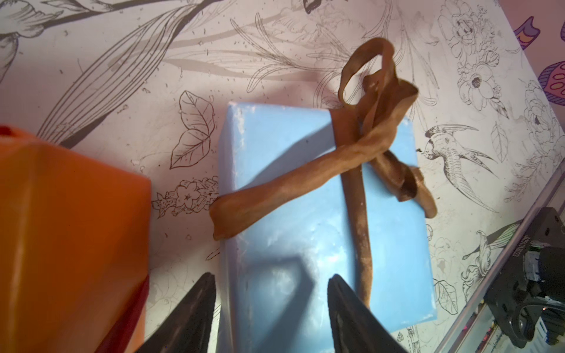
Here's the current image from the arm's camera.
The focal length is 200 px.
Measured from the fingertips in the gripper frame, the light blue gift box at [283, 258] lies 0.5 centimetres right, 0.6 centimetres up and 1.0 centimetres forward.
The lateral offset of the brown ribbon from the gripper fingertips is 1.7 centimetres left.
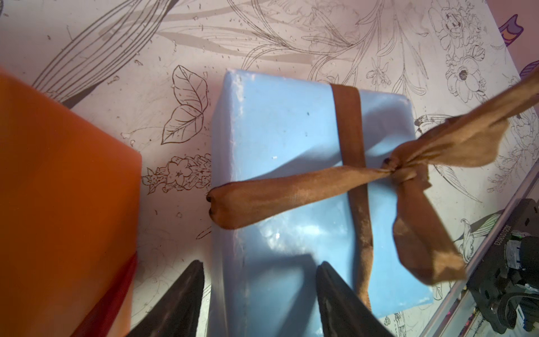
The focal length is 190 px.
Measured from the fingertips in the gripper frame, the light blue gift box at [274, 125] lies 0.7 centimetres right, 6.1 centimetres up and 3.3 centimetres forward.
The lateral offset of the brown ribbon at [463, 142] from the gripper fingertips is 9.1 centimetres right.
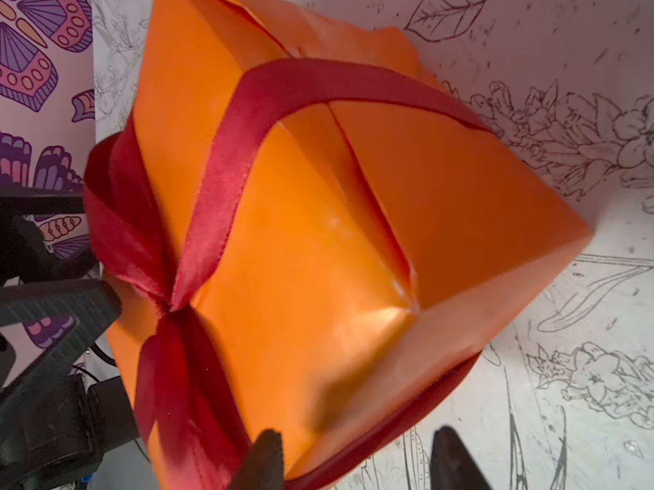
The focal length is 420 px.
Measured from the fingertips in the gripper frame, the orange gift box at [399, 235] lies 0.9 centimetres right, 4.6 centimetres up and 1.4 centimetres forward.
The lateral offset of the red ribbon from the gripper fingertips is 5.2 centimetres left.
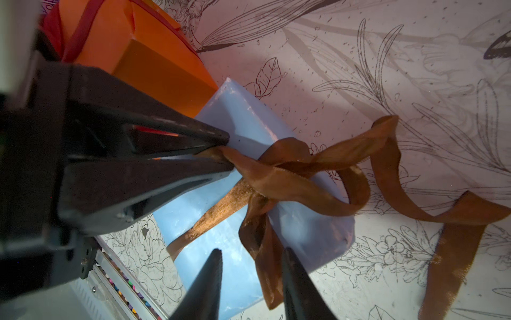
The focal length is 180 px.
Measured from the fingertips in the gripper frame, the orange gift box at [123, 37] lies 9.9 centimetres left, 10.3 centimetres up and 9.7 centimetres forward.
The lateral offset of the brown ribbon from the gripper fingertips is 1.3 centimetres right.
